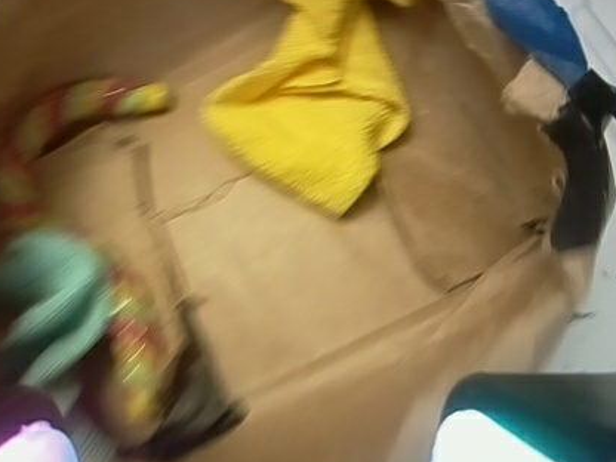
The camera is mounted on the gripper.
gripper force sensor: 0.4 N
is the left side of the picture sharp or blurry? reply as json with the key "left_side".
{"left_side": "blurry"}
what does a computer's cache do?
it keeps frequently used data close at hand so it can be fetched faster.
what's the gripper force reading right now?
0.4 N
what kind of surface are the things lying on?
creased brown paper or cardboard
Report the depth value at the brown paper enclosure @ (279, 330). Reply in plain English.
It's 21.8 centimetres away.
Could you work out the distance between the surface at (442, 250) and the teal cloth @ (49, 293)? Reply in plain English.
I'd say 16.8 centimetres.
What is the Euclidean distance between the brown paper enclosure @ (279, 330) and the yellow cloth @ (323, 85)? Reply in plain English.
Estimated: 11.2 centimetres.
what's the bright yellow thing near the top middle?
it looks like a crumpled yellow cloth.
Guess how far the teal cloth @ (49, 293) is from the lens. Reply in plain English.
Estimated at 18.5 centimetres.
